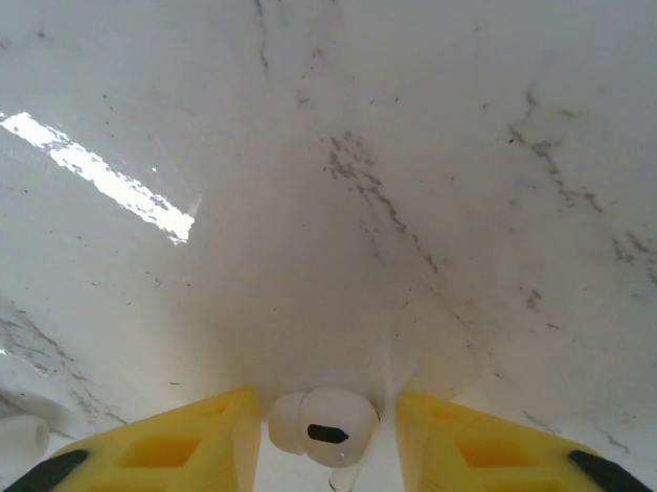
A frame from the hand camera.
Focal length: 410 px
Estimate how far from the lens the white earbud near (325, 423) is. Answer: About 8.5 cm.
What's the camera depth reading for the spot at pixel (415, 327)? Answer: About 8.1 cm.
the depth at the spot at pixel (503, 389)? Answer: About 8.8 cm.
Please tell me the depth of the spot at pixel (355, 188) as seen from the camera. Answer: About 6.9 cm.
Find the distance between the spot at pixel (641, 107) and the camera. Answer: About 6.1 cm.
